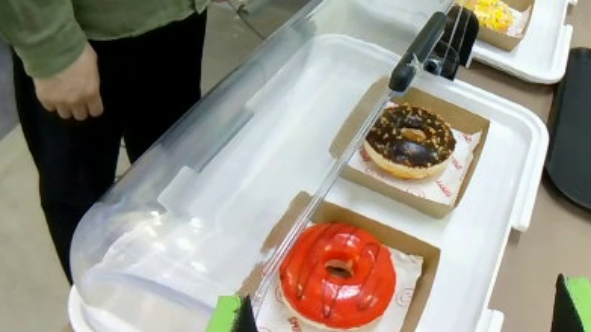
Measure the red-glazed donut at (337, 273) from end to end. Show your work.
Actual size ≈ 8.7 cm
Opposite edges: (291, 250), (387, 304)
Size in pixels = √((387 − 291)² + (304 − 250)²) = 110 px
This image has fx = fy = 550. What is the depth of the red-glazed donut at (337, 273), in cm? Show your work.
Distance from the camera = focal length × actual size ÷ size in pixels = 550 × 8.7 ÷ 110 = 43.5 cm
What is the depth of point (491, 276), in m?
0.459
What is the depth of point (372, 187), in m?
0.511
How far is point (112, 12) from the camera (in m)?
0.623
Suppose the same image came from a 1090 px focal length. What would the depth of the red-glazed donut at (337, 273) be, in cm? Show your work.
Distance from the camera = focal length × actual size ÷ size in pixels = 1090 × 8.7 ÷ 110 = 86.2 cm
